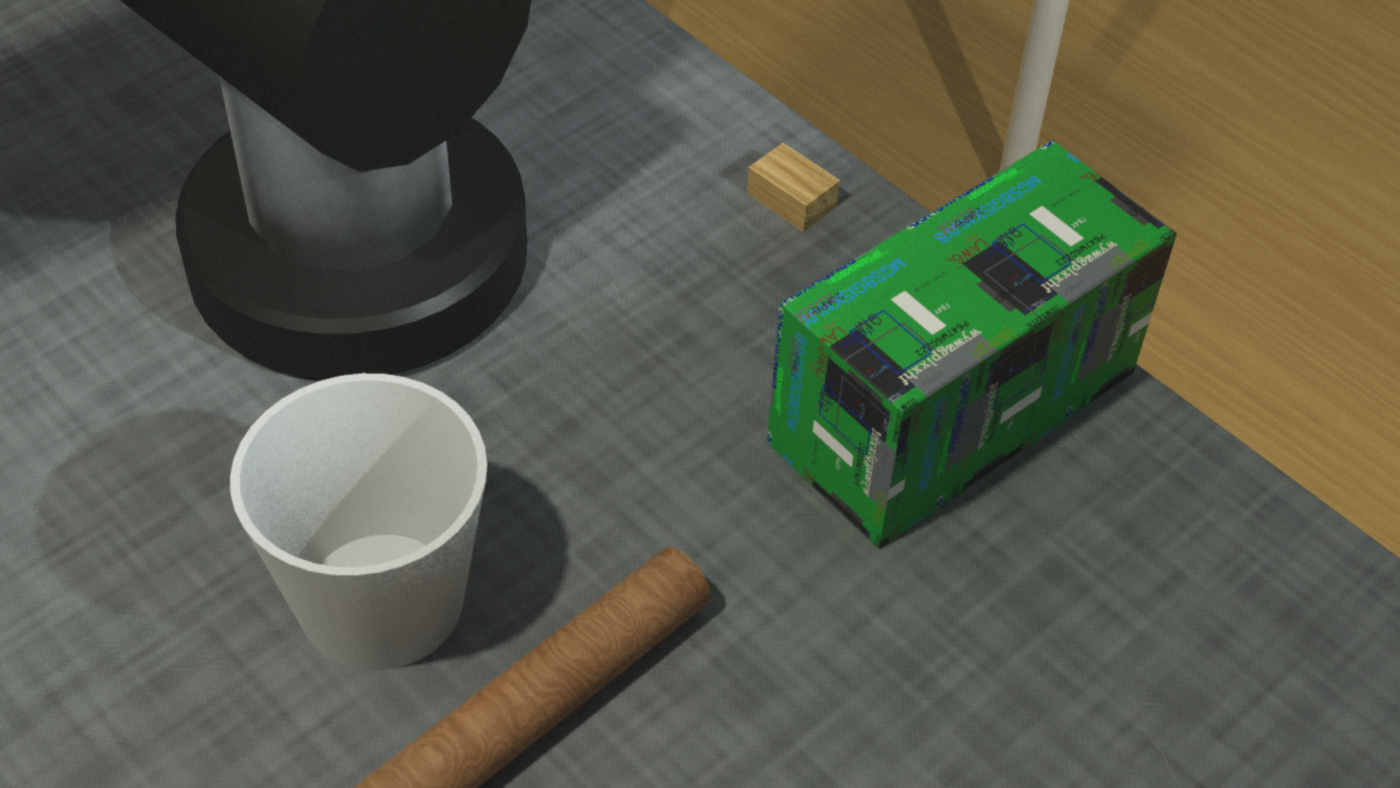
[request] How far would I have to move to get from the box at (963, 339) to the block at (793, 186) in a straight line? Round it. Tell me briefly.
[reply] About 16 centimeters.
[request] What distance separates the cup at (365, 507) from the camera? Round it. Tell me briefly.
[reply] Depth: 70 centimeters.
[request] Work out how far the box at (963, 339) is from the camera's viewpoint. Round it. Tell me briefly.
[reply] Roughly 68 centimeters from the viewpoint.
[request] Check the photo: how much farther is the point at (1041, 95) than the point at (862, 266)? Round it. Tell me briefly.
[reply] Looks like 98 centimeters.
